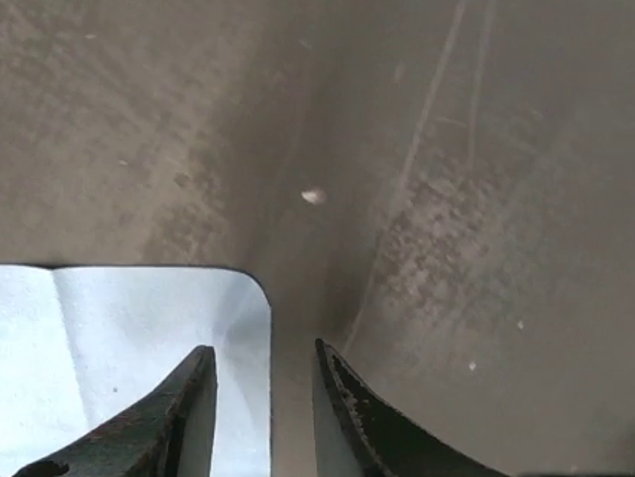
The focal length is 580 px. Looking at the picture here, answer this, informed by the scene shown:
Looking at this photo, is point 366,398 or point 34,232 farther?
point 34,232

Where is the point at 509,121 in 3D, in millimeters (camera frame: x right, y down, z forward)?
(43, -26, 137)

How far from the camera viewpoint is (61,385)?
0.159m

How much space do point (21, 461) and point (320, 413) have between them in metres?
0.104

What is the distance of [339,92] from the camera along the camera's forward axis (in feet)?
0.442

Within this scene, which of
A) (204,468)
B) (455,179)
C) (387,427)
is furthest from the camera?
(455,179)

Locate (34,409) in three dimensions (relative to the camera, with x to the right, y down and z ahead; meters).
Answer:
(-0.083, 0.050, 0.162)

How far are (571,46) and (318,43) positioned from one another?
0.180ft

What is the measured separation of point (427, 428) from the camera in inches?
6.45

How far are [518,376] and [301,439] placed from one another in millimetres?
63

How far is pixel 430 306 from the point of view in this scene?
0.152m

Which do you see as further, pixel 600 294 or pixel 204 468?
pixel 600 294

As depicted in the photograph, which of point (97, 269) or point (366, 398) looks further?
point (97, 269)

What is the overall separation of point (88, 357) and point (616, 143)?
5.67 inches

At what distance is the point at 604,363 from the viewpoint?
0.157 metres

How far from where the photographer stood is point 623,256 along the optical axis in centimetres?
14.8

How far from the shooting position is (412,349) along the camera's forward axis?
15.6 centimetres

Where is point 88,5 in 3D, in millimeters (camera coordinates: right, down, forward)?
(-51, -51, 128)

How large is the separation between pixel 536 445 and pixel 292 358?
7.4 centimetres

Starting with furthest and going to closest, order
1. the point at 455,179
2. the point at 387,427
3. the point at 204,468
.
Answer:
1. the point at 455,179
2. the point at 204,468
3. the point at 387,427

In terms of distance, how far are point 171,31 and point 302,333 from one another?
8.0 centimetres

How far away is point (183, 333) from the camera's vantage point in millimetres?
154

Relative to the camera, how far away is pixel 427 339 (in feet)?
0.508
